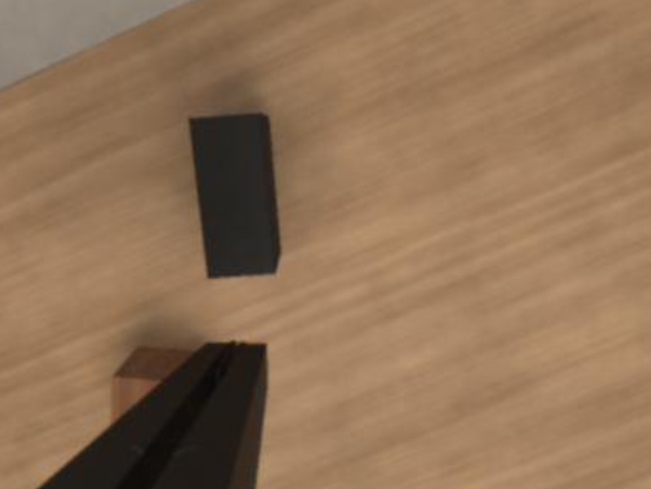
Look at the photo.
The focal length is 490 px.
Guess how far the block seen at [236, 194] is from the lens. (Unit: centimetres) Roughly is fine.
19
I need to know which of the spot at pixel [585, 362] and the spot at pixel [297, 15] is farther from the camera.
spot at pixel [585, 362]
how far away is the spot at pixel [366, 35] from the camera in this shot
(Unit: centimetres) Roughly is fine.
21
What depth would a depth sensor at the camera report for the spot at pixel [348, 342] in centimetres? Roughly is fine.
24
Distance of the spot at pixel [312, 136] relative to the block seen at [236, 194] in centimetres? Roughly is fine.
5
